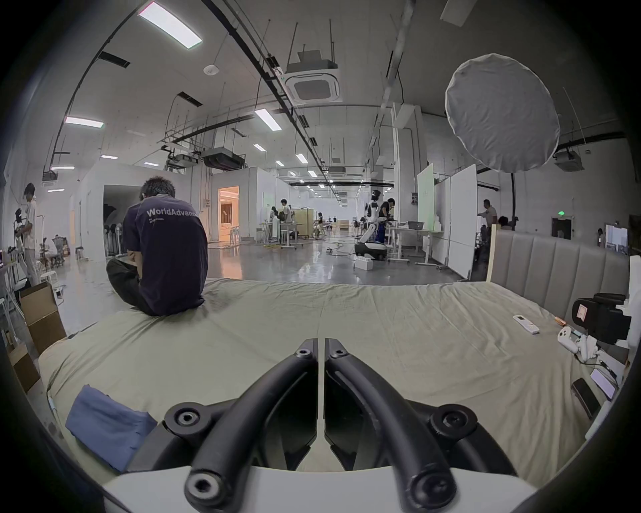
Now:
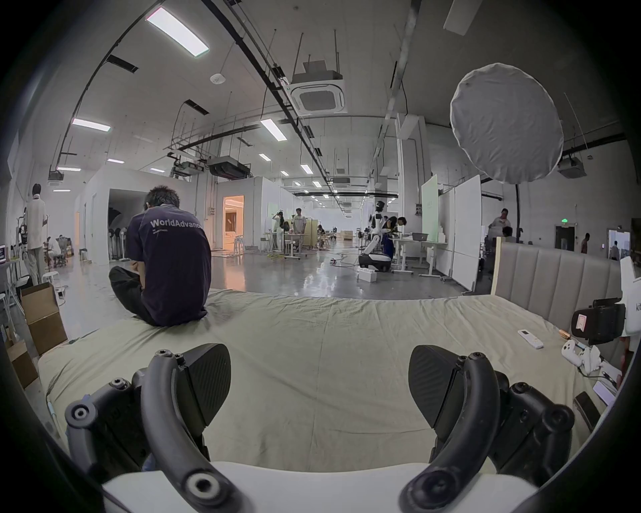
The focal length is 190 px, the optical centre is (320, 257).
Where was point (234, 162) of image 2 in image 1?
[228, 153]
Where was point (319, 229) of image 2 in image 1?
[317, 218]
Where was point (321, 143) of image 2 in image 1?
[316, 132]
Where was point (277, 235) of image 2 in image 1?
[273, 225]
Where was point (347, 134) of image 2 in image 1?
[343, 123]
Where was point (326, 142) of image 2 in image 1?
[321, 131]
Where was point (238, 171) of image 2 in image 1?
[233, 162]
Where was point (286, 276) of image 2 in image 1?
[282, 265]
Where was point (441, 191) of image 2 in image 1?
[437, 181]
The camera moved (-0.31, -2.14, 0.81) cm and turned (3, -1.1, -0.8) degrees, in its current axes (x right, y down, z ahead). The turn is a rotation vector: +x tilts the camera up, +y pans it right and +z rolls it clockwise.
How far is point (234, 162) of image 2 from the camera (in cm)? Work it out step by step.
In image 1: (228, 153)
Lens distortion: too large to triangulate
Estimated depth ≈ 594.9 cm
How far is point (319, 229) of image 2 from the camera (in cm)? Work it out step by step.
In image 1: (317, 218)
Lens distortion: small
Corrected for the turn = (317, 218) rotated by (-3, 1.1, 0.8) degrees = (321, 228)
Shift in x = 321 - 319 = 2 px, too small to triangulate
Estimated depth ≈ 715.6 cm
